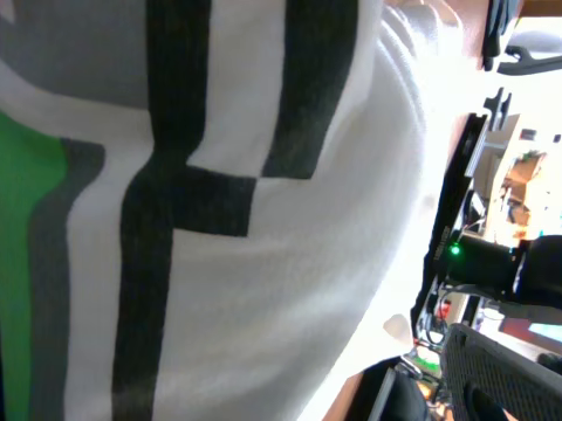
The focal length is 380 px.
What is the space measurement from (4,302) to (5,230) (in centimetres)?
1.5

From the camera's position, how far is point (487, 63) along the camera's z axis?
484 millimetres

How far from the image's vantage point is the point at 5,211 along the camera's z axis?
0.227 ft

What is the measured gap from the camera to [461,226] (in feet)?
1.505

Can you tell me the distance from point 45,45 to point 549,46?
253.9cm

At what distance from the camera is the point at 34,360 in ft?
0.245

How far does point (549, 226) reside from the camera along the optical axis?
8.975 ft

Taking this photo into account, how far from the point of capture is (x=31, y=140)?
0.069m

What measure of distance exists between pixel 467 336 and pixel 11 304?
0.321 ft

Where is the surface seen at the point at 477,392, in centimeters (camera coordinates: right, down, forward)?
(4.2, 4.0, 8.4)

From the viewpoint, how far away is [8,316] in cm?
7.3

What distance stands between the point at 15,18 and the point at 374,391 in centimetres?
44.5

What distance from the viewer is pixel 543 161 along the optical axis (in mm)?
2708

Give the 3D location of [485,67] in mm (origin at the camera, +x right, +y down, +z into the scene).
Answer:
(258, -181, 491)

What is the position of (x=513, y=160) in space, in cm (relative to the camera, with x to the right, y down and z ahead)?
(161.9, -34.8, 272.2)

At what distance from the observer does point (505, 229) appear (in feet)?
9.077
